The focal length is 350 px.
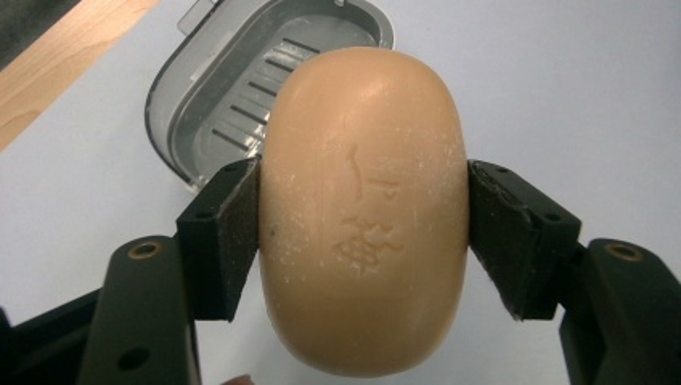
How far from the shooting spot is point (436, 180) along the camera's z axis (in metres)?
0.086

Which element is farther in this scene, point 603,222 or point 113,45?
point 113,45

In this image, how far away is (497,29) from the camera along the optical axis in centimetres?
23.2

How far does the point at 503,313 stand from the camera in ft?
0.634

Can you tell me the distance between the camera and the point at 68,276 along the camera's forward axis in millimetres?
191

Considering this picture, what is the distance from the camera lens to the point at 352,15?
209mm

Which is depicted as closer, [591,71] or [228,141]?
[228,141]

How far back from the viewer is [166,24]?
0.762ft

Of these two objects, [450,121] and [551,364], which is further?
[551,364]

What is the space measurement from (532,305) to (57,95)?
0.299 meters

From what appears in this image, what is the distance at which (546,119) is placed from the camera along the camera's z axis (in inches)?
8.60

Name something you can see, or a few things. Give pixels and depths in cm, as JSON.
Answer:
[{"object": "grey ribbed plastic soap dish", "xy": [241, 103], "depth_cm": 18.4}, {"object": "peach-coloured oval soap bar", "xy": [363, 212], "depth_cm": 7.9}]

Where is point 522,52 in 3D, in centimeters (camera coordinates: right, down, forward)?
(12.2, -9.2, 22.8)

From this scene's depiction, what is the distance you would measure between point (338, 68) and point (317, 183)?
0.032 metres

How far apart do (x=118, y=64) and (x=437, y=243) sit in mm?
238

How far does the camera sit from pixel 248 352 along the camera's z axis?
18.5cm

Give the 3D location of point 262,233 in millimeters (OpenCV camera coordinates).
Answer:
(-20, 11, 90)

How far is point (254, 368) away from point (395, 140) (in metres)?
0.156
